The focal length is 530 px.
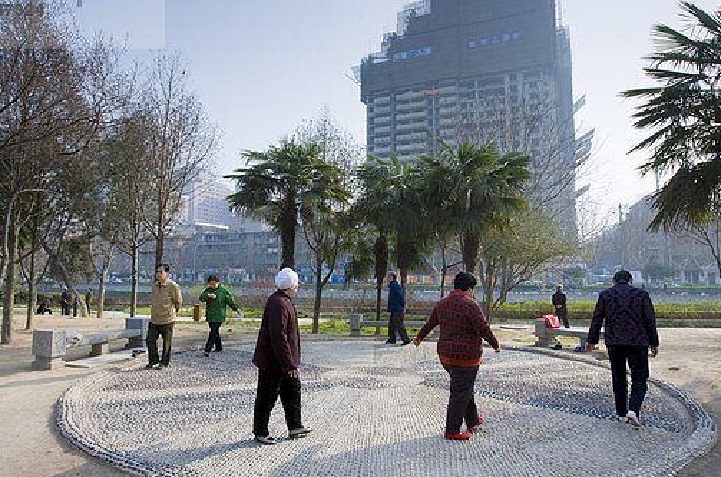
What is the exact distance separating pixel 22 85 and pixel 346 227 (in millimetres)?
11474

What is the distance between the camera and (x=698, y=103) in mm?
8801

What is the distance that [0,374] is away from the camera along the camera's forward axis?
9249 mm

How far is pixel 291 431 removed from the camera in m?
5.40

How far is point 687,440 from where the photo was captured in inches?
210

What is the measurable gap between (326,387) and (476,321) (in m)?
3.56

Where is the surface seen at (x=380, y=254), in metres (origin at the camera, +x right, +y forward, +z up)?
(0.71, 18.21, -0.54)

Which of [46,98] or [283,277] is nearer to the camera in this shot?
[283,277]

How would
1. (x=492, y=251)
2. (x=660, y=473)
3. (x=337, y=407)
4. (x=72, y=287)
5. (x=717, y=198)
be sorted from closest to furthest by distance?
(x=660, y=473)
(x=337, y=407)
(x=717, y=198)
(x=492, y=251)
(x=72, y=287)

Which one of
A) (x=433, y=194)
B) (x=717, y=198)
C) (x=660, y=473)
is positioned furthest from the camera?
(x=433, y=194)

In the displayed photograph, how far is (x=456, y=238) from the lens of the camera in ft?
57.6

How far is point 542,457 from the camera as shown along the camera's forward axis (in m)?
4.80

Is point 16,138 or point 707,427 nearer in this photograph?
point 707,427

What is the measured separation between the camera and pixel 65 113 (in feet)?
32.0

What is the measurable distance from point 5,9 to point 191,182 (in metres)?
12.5

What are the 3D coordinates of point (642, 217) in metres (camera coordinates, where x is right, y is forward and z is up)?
(35.22, 64.27, 2.69)

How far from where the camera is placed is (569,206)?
29.6 meters

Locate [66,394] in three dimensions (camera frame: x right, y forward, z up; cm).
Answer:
(-393, 724, -209)

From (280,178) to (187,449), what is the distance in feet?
41.4

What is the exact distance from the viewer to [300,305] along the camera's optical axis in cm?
3391

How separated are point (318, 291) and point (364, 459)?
546 inches

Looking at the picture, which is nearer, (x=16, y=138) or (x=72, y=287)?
(x=16, y=138)

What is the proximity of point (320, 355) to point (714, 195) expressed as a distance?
8.09m
